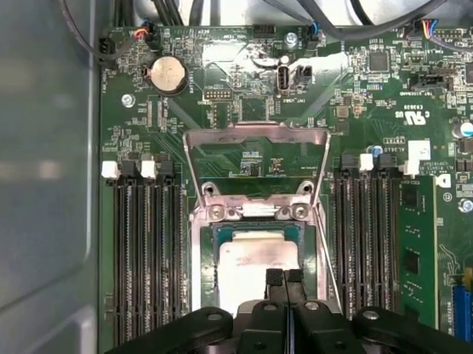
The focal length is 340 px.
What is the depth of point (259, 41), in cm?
19.8
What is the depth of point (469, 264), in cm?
19.3
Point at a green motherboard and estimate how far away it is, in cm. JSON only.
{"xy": [386, 107], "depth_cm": 19.7}
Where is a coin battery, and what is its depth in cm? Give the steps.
Location: (167, 73)
Edges: (154, 60), (183, 90)
Size in pixels = sqrt((183 - 154)^2 + (90 - 60)^2) = 42 px
Physical size ≈ 2.3 cm
Depth = focal length * physical size / size in pixels = 340 * 2.3 / 42 = 18.6 cm
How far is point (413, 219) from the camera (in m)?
0.173
